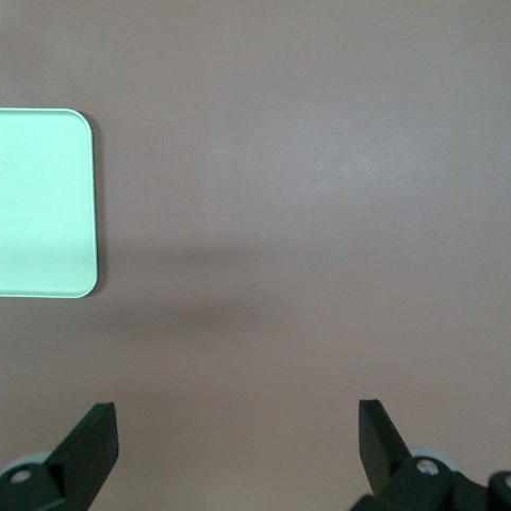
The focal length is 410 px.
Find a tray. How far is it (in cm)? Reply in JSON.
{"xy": [9, 186], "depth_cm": 58.2}
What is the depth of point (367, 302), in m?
0.598
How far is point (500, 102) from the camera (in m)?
0.554
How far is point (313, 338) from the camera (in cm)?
60.8
